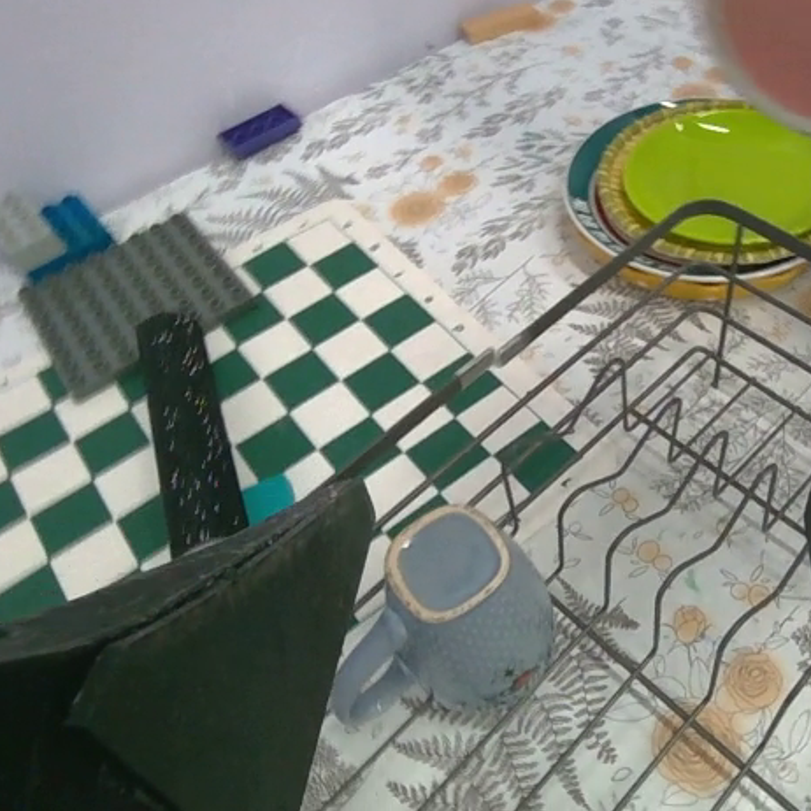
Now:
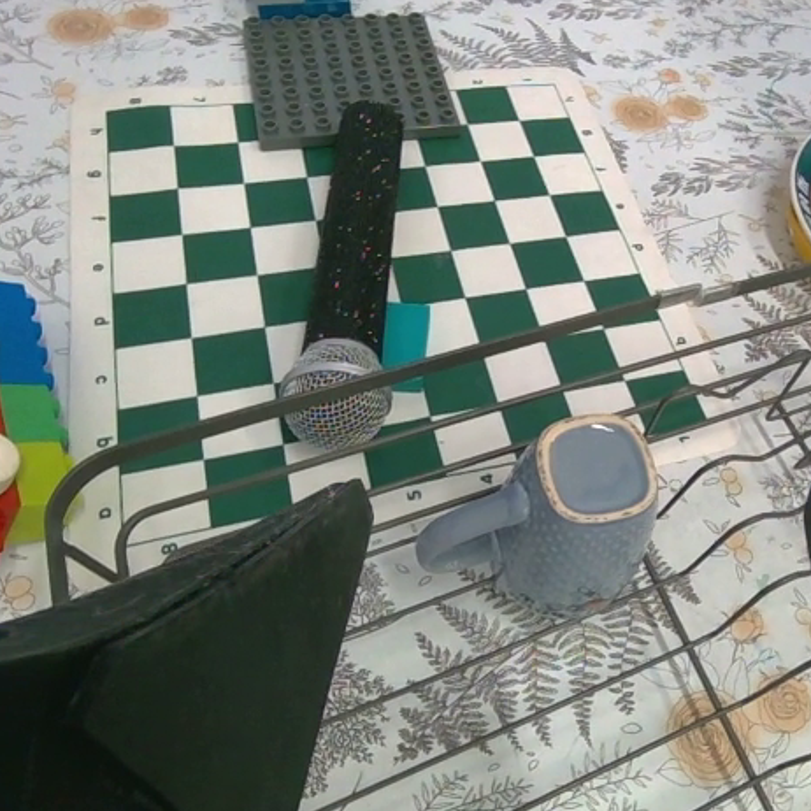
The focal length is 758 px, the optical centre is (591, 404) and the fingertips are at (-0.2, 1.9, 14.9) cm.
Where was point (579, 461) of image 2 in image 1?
[430, 563]
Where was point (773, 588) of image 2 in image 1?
[698, 578]
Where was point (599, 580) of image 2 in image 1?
[509, 657]
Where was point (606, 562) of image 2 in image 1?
[503, 640]
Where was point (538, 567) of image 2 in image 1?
[452, 672]
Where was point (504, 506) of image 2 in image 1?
[384, 635]
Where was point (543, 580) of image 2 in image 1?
[464, 680]
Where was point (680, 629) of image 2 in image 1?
[625, 659]
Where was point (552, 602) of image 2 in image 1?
[486, 696]
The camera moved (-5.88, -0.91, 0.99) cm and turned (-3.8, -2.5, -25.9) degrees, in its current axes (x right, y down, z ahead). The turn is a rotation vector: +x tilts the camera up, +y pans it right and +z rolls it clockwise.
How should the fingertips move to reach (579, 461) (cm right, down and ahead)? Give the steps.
In image 1: (430, 563)
Lens distortion: small
Corrected for the turn = (430, 563) rotated by (3.8, 2.5, 25.9) degrees = (423, 434)
Shift in x = 423 - 579 = -156 px
Pixels from centre = 423 - 591 = -168 px
Depth = (focal length * move right - pixels from centre * move ahead) / shift = (758 * (-5.88) - (-168) * 0.99) / (-156) = (-4457.04 - (-166.32)) / (-156) = -4290.72 / (-156) = 27.5 cm
Right of the camera = (x - centre x) * depth / focal length = (579 - 591) * 27.5 / 758 = -0.4 cm
Down from the camera = (y - centre y) * depth / focal length = (461 - 404) * 27.5 / 758 = 2.1 cm
From the fingertips = (right, down, depth) - fingertips = (-0.4, 2.1, 27.5) - (-0.2, 1.9, 14.9) = (-0.2, 0.2, 12.6) cm
If I closed now, would that point be between the fingertips? no
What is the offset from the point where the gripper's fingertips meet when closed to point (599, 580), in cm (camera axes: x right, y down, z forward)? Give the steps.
In image 1: (509, 657)
Lens distortion: small
Corrected for the turn = (509, 657) rotated by (3.8, 2.5, 25.9) degrees = (454, 550)
Shift in x = 454 - 599 = -145 px
Pixels from centre = 454 - 591 = -137 px
Depth = (focal length * move right - pixels from centre * move ahead) / shift = (758 * (-5.88) - (-137) * 0.99) / (-145) = (-4457.04 - (-135.63)) / (-145) = -4321.41 / (-145) = 29.8 cm
Right of the camera = (x - centre x) * depth / focal length = (599 - 591) * 29.8 / 758 = 0.3 cm
Down from the camera = (y - centre y) * depth / focal length = (580 - 404) * 29.8 / 758 = 6.9 cm
From the fingertips = (right, down, depth) - fingertips = (0.3, 6.9, 29.8) - (-0.2, 1.9, 14.9) = (0.5, 5.0, 14.9) cm
If I closed now, would that point be between the fingertips? no
